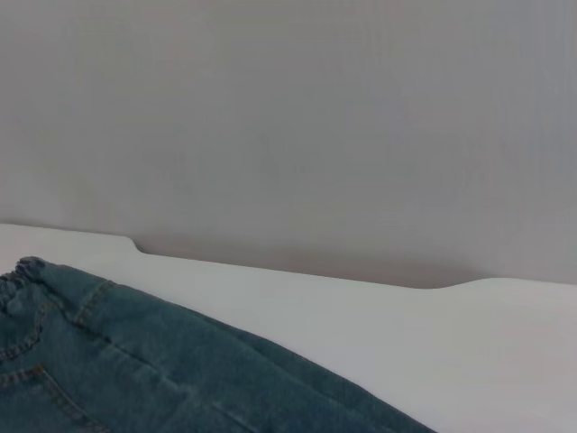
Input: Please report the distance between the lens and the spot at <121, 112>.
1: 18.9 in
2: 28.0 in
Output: 1: 18.9 in
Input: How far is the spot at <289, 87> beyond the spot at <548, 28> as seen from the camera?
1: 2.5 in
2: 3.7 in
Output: 2: 3.7 in
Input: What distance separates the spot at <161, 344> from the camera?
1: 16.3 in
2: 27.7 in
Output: 1: 16.3 in
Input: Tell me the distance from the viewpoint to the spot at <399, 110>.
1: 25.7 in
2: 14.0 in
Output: 2: 14.0 in
